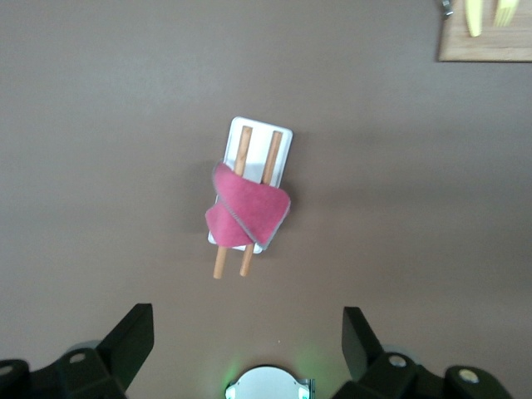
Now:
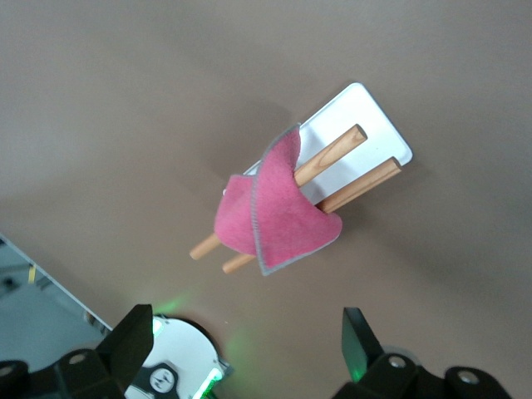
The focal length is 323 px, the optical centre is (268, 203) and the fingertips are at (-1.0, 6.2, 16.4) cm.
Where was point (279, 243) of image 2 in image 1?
[257, 221]
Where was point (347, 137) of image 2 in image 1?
[243, 133]
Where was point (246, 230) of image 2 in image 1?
[234, 225]
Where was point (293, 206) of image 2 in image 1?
[245, 188]
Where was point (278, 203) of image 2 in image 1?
[237, 192]
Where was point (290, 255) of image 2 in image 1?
[270, 228]
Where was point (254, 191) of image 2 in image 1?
[221, 197]
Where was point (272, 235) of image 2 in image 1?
[249, 217]
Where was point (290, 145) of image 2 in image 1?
[224, 167]
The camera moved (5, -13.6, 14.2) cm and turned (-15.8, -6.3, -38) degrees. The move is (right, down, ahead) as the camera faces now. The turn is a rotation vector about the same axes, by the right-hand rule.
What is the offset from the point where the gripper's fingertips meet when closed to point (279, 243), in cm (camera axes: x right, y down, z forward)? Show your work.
In image 1: (257, 221)
Lens distortion: small
With the camera's turn undone = (257, 221) rotated by (15.8, 6.3, 38) degrees = (311, 138)
Shift in y = 138 - 243 = -105 px
Pixels from centre = 138 - 203 = -65 px
Depth = (focal length × move down - pixels from centre × move ahead) / shift = (323 × (-13.6) - (-65) × 14.2) / (-105) = (-4392.8 - (-923)) / (-105) = -3469.8 / (-105) = 33.0 cm
Right of the camera = (x - centre x) × depth / focal length = (279 - 268) × 33.0 / 323 = 1.1 cm
Down from the camera = (y - centre y) × depth / focal length = (243 - 203) × 33.0 / 323 = 4.1 cm
Offset = (right, down, depth) - fingertips = (1.1, 4.1, 33.0) - (-1.0, 6.2, 16.4) = (2.1, -2.1, 16.6) cm
Would the fingertips close on that exact spot? no
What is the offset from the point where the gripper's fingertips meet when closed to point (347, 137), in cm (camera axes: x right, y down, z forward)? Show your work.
In image 1: (243, 133)
Lens distortion: small
With the camera's turn undone = (243, 133) rotated by (15.8, 6.3, 38) degrees = (360, 49)
Shift in y = 49 - 137 = -88 px
Pixels from centre = 49 - 203 = -154 px
Depth = (focal length × move down - pixels from centre × move ahead) / shift = (323 × (-13.6) - (-154) × 14.2) / (-88) = (-4392.8 - (-2186.8)) / (-88) = -2206 / (-88) = 25.1 cm
Right of the camera = (x - centre x) × depth / focal length = (347 - 268) × 25.1 / 323 = 6.1 cm
Down from the camera = (y - centre y) × depth / focal length = (137 - 203) × 25.1 / 323 = -5.1 cm
Offset = (right, down, depth) - fingertips = (6.1, -5.1, 25.1) - (-1.0, 6.2, 16.4) = (7.1, -11.3, 8.7) cm
Would the fingertips close on that exact spot? no
